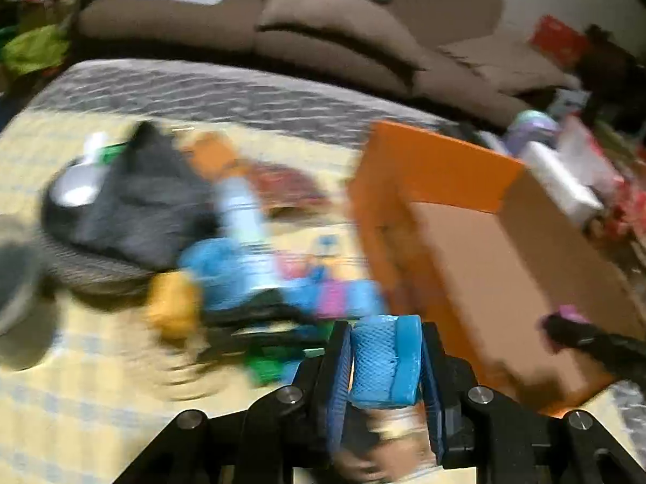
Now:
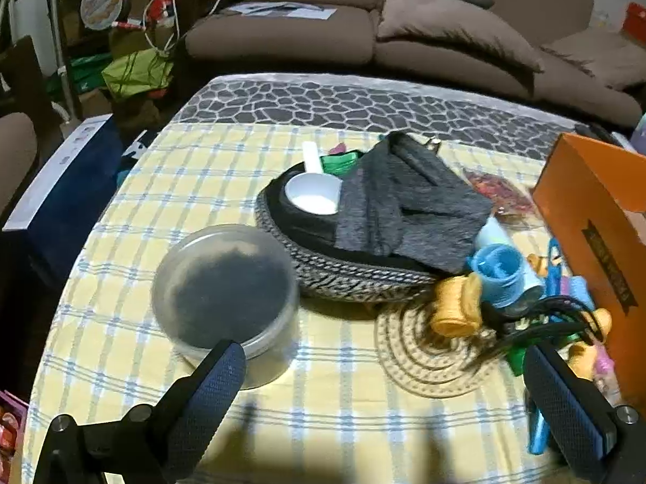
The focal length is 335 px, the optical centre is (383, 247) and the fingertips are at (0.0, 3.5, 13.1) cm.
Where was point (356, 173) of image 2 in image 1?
[117, 163]
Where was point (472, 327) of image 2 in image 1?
[184, 327]
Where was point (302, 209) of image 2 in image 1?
[63, 201]
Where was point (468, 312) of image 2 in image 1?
[169, 311]
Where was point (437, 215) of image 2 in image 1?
[159, 205]
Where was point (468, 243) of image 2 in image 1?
[177, 236]
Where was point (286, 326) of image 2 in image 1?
[28, 314]
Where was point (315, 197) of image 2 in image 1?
[80, 188]
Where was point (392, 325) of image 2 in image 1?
[139, 320]
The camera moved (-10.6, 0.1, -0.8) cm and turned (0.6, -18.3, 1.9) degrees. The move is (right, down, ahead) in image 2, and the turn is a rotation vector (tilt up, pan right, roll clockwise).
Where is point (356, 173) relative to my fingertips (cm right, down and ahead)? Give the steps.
Match in image 1: (117, 163)
Lens distortion: too large to triangulate
Depth: about 22.1 cm
Right of the camera = (x - centre x) * depth / focal length = (356 - 383) * 22.1 / 335 = -1.8 cm
Down from the camera = (y - centre y) * depth / focal length = (173 - 247) * 22.1 / 335 = -4.9 cm
Offset = (right, down, depth) - fingertips = (-1.8, -4.9, 22.1) - (0.0, 3.5, 13.1) = (-1.8, -8.4, 9.0) cm
Is that point where the fingertips would close? no
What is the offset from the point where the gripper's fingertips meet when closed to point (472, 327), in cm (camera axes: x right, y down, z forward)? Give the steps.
Match in image 1: (184, 327)
Lens distortion: too large to triangulate
Depth: about 18.4 cm
Right of the camera: about 5.1 cm
Down from the camera: about 4.6 cm
Offset = (right, down, depth) - fingertips = (5.1, 4.6, 18.4) - (0.0, 3.5, 13.1) = (5.1, 1.1, 5.3) cm
Is that point where the fingertips would close? no
